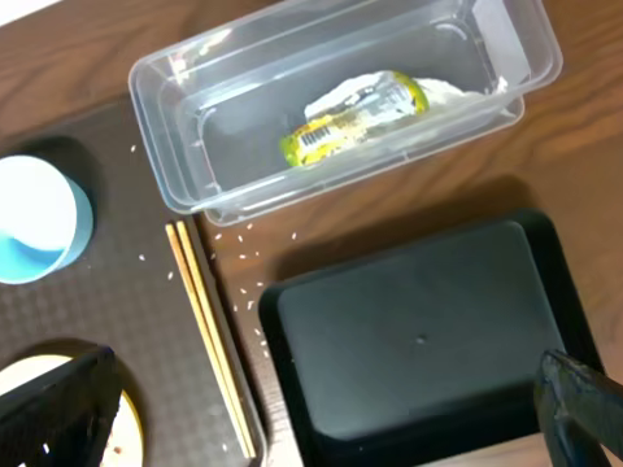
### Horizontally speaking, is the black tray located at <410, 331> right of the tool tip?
yes

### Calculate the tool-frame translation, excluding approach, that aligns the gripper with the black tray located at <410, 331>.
right: 8.2 centimetres / down: 18.1 centimetres

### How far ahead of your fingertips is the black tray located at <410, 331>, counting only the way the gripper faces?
roughly 25.2 centimetres

